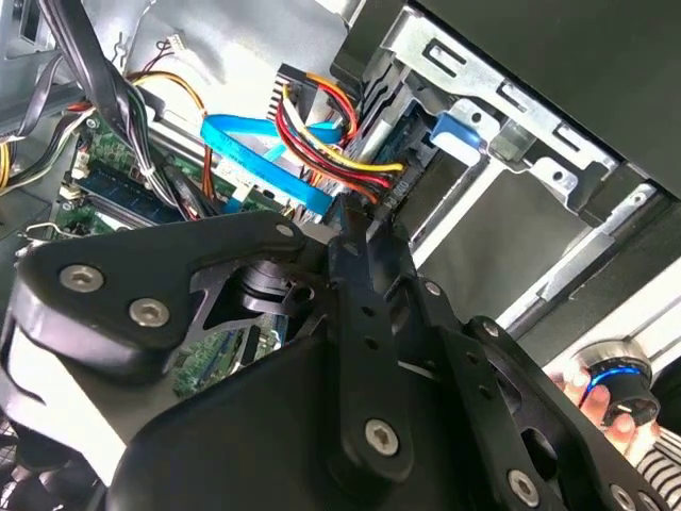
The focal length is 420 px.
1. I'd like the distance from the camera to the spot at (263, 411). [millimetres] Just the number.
66
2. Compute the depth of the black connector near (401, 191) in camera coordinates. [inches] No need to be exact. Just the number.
6
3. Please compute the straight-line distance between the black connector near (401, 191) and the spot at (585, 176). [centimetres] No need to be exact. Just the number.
6
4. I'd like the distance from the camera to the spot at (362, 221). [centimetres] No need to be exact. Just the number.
14
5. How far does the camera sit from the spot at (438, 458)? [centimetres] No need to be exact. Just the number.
7
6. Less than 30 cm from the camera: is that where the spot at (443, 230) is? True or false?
true
